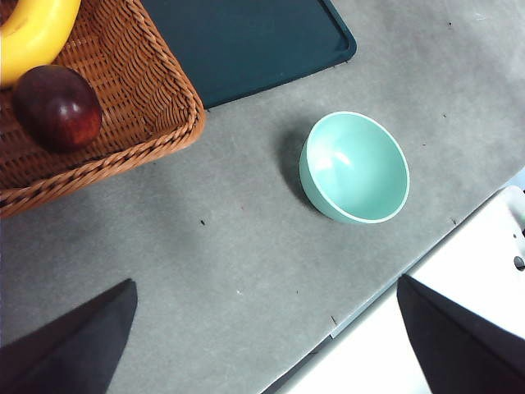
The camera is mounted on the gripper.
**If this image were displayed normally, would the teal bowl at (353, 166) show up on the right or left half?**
right

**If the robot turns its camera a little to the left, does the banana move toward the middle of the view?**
yes

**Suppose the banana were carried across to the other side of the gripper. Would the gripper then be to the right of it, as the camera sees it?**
no

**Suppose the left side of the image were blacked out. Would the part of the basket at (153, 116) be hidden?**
yes

